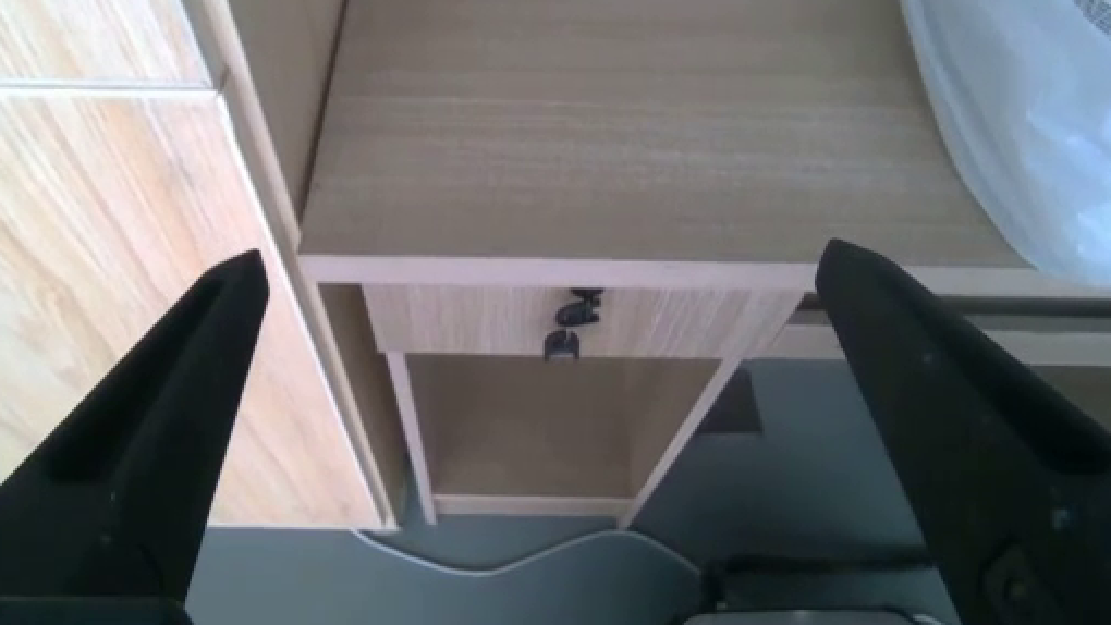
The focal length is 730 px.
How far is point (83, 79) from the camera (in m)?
0.33
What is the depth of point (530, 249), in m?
0.42
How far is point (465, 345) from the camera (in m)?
0.53
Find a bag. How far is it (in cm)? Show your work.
Location: (1051, 114)
Edge pixels: (957, 168), (1097, 30)
Apparent size = sqrt((1097 - 957)^2 + (168 - 30)^2) = 197 px
Real size ≈ 10.2 cm
Distance from the camera = focal length * real size / apparent size = 730 * 10.2 / 197 = 37.8 cm
